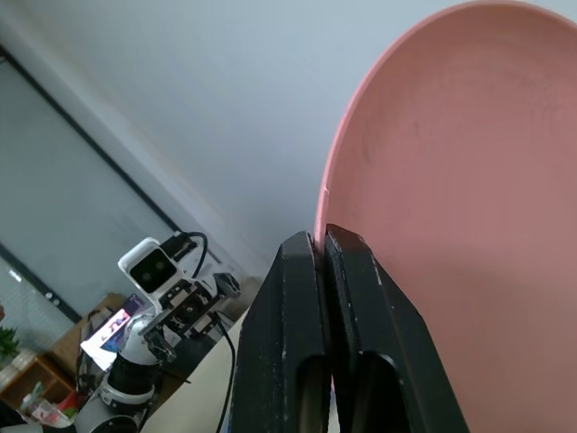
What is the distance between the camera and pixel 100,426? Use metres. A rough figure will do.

0.42 metres.

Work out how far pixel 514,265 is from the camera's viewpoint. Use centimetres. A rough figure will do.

14 centimetres.

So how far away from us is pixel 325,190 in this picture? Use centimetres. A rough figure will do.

10 centimetres.

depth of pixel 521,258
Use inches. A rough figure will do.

5 inches.

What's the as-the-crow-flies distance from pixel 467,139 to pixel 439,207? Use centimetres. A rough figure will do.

3 centimetres.

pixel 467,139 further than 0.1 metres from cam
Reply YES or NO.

YES.

